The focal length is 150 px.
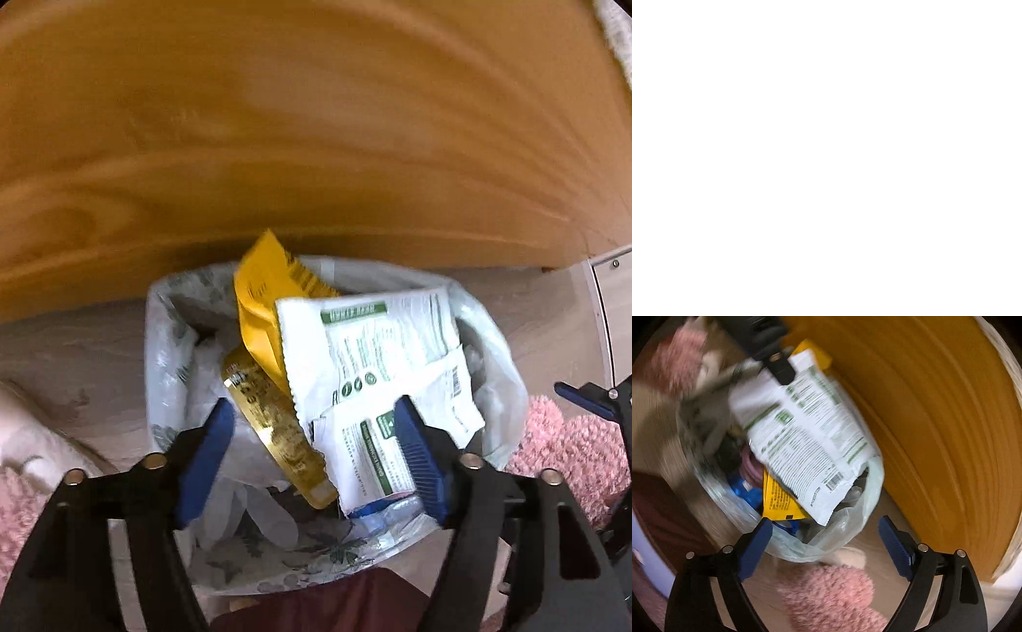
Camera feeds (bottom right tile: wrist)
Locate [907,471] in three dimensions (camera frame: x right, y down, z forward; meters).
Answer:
(0.141, -0.010, 0.235)

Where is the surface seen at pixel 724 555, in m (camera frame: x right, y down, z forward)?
(-0.058, 0.045, 0.062)

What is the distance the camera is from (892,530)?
91 mm

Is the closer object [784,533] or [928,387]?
[928,387]

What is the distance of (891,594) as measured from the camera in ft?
1.35

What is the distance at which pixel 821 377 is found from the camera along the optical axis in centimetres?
13.0

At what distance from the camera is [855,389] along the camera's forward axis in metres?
0.19

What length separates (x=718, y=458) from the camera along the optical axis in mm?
156

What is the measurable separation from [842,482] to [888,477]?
172mm

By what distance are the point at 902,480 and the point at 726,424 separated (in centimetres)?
30.5

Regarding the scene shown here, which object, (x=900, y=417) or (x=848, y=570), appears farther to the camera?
(x=848, y=570)

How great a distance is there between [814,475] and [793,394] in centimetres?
7.8

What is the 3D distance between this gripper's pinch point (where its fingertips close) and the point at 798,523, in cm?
8.6

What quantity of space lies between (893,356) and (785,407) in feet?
0.42

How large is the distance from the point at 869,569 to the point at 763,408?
471 mm

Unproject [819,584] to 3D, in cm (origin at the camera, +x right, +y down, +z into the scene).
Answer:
(-1.1, 16.3, 18.4)

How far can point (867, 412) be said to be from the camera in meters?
0.20

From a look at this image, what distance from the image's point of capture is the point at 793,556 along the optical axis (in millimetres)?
162

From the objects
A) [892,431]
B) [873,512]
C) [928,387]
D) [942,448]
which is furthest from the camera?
[873,512]

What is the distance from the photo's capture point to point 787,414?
11.7 centimetres

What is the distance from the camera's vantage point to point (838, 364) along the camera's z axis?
16.5 centimetres

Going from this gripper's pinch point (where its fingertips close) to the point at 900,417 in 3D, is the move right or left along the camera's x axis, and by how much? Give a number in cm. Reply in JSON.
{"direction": "right", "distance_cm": 9.8}

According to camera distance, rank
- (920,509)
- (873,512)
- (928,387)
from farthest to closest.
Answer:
(873,512) > (920,509) > (928,387)

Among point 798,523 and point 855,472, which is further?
point 798,523

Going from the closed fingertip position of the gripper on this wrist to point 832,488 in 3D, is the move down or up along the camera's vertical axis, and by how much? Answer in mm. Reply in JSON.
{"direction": "up", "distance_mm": 25}

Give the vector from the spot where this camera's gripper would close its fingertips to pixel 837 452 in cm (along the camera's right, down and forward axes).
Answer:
(1.0, -6.1, 2.0)

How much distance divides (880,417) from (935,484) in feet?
0.47
